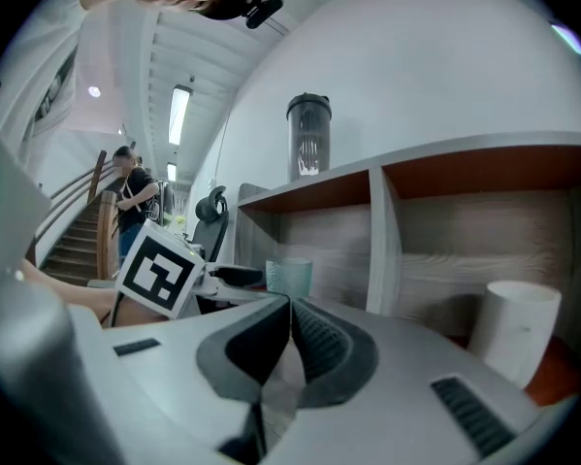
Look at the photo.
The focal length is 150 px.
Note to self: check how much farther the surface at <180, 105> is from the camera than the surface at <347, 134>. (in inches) 28.6in
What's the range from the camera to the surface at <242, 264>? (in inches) 13.7in
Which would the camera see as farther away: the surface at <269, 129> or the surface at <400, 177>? the surface at <269, 129>
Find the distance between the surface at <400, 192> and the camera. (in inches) 6.6in
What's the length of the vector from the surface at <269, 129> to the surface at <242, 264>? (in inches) 21.3in
